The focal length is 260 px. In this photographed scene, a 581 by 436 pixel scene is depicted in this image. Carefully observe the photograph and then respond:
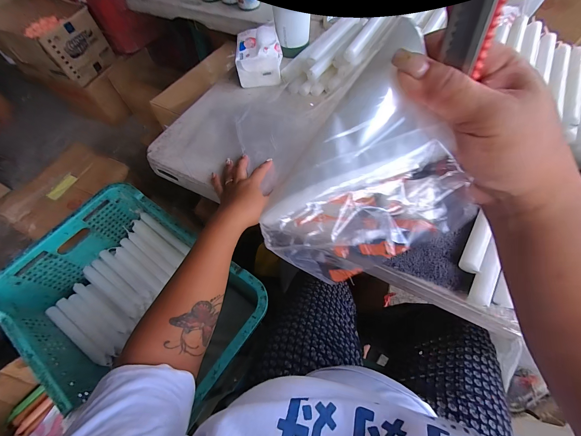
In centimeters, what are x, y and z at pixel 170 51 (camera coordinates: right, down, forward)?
(-75.8, -105.0, 161.2)

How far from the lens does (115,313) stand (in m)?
0.663

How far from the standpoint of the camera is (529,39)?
16.68 inches

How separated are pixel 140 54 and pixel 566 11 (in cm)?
217.7

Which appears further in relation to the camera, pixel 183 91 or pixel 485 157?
pixel 183 91

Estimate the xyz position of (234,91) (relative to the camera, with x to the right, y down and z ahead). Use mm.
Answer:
(-124, -280, 568)

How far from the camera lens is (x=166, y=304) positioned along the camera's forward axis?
0.311m

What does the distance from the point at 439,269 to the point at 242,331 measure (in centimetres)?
33.6

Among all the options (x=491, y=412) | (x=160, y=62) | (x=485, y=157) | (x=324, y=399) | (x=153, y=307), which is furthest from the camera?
(x=160, y=62)

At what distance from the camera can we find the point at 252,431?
189 mm

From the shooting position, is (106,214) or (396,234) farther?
(106,214)

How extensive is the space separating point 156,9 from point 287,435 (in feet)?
3.831

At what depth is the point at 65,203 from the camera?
101.3cm

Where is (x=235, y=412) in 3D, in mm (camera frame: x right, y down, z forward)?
(-43, 155, 204)

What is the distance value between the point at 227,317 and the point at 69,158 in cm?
99.4

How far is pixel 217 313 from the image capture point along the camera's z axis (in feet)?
1.131

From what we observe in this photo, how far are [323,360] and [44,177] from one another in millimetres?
1334

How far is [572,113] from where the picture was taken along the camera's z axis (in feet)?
1.198

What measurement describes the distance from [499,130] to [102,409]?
351 mm

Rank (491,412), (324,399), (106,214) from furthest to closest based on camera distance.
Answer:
(106,214) → (491,412) → (324,399)

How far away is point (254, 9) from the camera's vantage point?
30.09 inches

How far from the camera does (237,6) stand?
0.790 m

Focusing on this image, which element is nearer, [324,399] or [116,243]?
[324,399]
